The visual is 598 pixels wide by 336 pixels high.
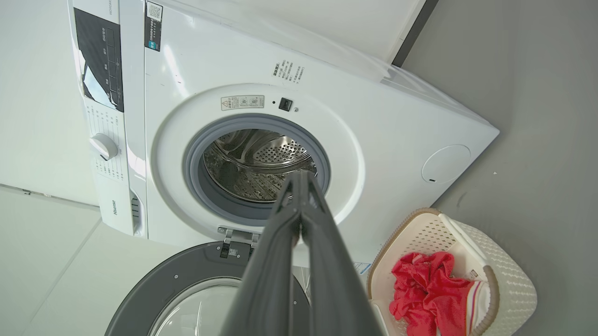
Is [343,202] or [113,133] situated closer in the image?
[113,133]

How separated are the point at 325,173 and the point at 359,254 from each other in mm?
353

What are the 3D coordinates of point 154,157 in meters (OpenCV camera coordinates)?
(-0.308, -0.018, 0.498)

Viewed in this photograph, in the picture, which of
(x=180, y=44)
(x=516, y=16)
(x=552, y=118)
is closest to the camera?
(x=180, y=44)

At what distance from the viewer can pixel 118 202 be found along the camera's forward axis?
1.892 ft

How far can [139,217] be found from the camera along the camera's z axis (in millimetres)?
606

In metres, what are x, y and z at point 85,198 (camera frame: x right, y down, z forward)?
(-1.186, 0.183, 1.262)

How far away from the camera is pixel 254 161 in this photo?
98.5 centimetres

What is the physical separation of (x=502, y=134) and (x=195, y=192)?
0.747 meters

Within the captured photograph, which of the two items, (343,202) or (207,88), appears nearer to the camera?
(207,88)

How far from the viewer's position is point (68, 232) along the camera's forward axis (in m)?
1.117

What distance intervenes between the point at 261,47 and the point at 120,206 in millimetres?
538

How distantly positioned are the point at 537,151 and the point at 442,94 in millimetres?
296

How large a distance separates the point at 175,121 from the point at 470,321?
0.692 meters

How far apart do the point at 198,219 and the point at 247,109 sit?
14.53 inches

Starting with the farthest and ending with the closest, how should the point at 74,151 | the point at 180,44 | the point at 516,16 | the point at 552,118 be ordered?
the point at 74,151, the point at 516,16, the point at 552,118, the point at 180,44

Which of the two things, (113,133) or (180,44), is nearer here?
(180,44)

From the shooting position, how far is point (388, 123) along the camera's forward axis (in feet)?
1.514

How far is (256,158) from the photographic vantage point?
977 millimetres

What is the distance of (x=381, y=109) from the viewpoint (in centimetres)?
44.4

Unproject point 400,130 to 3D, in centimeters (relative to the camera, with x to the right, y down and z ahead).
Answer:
(21.3, -7.2, 47.4)

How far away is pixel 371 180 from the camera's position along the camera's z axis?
551 millimetres

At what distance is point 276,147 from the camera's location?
3.111ft
